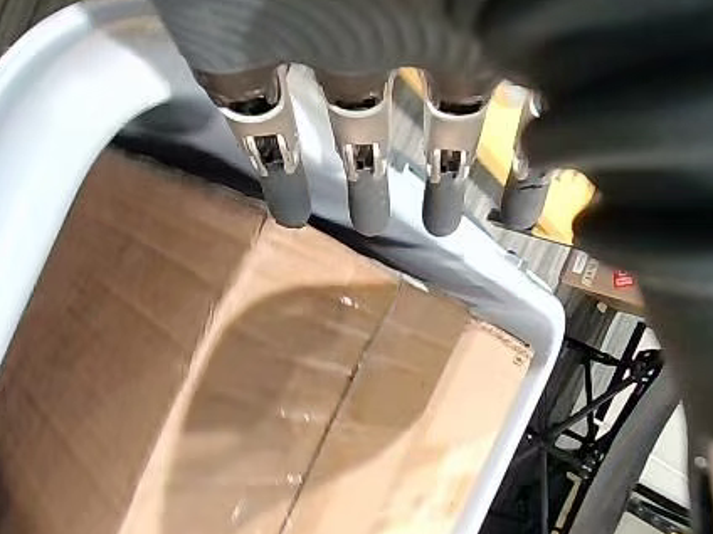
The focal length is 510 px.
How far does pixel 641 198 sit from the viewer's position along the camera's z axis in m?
0.060

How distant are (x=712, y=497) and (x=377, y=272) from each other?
152mm

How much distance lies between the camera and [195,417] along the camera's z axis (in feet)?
0.527

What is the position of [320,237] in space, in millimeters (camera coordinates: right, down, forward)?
(-12, -10, 179)

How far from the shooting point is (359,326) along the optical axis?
0.206 metres

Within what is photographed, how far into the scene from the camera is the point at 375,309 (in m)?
0.211

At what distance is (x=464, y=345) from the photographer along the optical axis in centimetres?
27.7

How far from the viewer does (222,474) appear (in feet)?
0.576

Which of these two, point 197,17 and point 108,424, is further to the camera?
point 108,424

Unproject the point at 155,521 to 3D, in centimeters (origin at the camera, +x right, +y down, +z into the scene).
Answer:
(-6.3, 8.1, 16.1)

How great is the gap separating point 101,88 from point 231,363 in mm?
83

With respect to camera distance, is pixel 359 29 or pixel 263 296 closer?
pixel 359 29

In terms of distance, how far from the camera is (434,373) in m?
0.258

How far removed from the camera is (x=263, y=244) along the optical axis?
0.163 meters

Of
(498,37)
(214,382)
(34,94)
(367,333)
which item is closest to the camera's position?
(498,37)

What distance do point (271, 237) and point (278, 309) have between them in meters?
0.025

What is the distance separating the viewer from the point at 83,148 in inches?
5.36

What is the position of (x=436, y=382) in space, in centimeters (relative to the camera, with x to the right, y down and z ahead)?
(4.3, 6.1, 26.2)

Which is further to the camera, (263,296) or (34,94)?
(263,296)

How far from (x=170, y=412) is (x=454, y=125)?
0.116 metres

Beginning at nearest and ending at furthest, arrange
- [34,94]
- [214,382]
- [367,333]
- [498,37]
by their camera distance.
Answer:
[498,37] → [34,94] → [214,382] → [367,333]

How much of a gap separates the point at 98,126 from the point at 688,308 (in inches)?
5.37

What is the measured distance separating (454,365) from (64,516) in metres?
0.184
